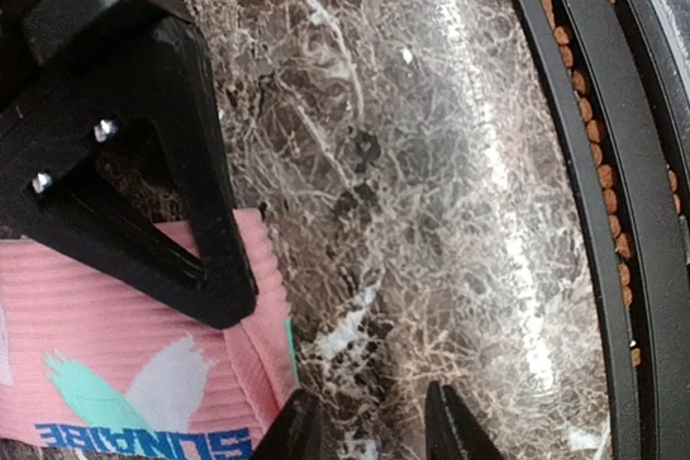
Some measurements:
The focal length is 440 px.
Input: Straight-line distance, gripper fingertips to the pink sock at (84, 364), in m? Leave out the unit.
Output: 0.101
